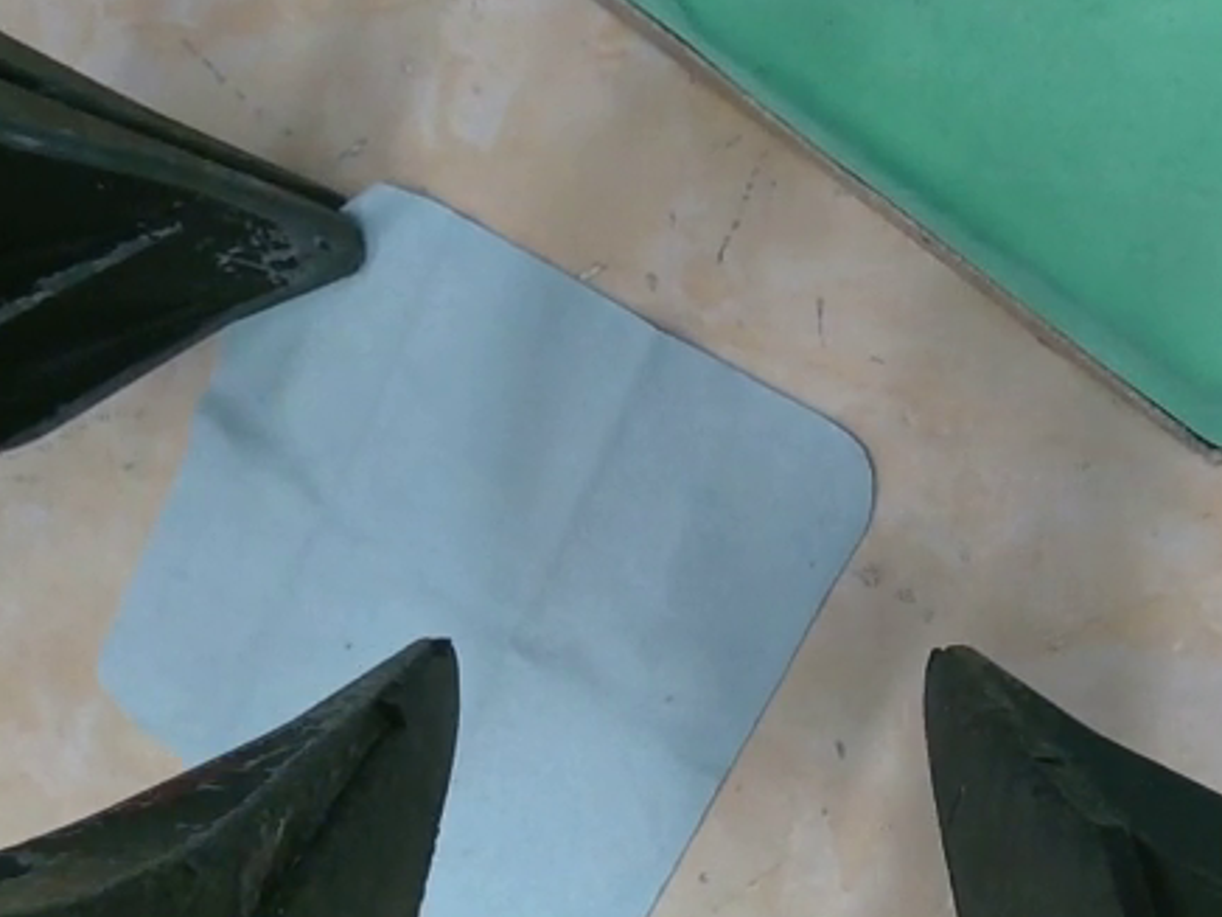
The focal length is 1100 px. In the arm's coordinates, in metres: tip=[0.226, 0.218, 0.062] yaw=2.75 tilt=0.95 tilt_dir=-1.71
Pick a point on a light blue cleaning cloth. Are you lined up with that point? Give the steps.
Light blue cleaning cloth: pixel (455, 447)
Spot straight below the gripper: (790, 641)
Offset right in the image: about -0.068 m
Offset up in the image: about 0.037 m
Image right, in the arm's axes = (cos(yaw), sin(yaw)) = (cos(2.75), sin(2.75)) = (-0.924, 0.382)
Image up, in the arm's axes = (-sin(yaw), cos(yaw)) = (-0.382, -0.924)
Move = offset right * image right + offset up * image up = -0.068 * (-0.924, 0.382) + 0.037 * (-0.382, -0.924) = (0.049, -0.060) m
Goal = tip + move = (0.226, 0.218) + (0.049, -0.060) = (0.275, 0.158) m
Length of the move = sqrt(0.049^2 + (-0.060)^2) = 0.077 m
Lined up (within 0.02 m)? 0.077 >= 0.02, so no
